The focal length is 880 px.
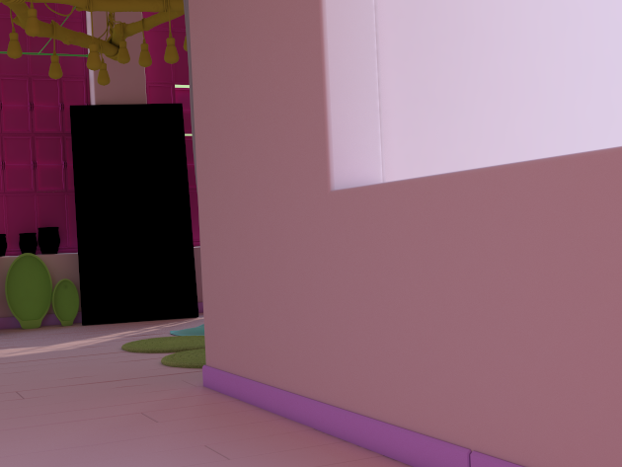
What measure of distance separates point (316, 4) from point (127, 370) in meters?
2.76

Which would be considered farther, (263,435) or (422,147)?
(422,147)

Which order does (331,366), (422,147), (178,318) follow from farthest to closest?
(178,318) > (422,147) > (331,366)

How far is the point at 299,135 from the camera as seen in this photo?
11.4ft

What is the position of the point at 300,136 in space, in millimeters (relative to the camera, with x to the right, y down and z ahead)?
(-43, -382, 3481)

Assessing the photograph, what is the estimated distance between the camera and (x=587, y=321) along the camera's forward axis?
2.18 m

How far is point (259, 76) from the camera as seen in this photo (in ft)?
12.5

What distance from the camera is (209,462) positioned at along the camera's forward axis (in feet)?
9.75

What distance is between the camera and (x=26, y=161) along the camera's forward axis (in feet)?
28.5

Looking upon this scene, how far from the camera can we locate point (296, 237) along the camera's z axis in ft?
11.6

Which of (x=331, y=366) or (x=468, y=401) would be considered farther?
(x=331, y=366)

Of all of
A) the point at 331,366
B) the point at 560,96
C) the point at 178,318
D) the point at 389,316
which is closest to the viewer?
the point at 389,316

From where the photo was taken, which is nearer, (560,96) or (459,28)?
(459,28)

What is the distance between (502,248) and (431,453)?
0.72 metres

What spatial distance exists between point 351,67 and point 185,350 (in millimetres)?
3185

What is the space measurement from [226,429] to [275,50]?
1.56 meters

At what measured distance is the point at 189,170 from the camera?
949 centimetres

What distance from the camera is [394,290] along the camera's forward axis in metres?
2.93

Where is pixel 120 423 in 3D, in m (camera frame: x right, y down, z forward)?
(-0.81, 0.81, 3.67)

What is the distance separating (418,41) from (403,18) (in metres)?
0.11

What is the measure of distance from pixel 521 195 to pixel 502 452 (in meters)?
0.72

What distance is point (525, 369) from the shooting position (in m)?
2.38

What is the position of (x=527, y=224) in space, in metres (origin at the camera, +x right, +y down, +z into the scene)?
(0.57, -0.02, 2.35)
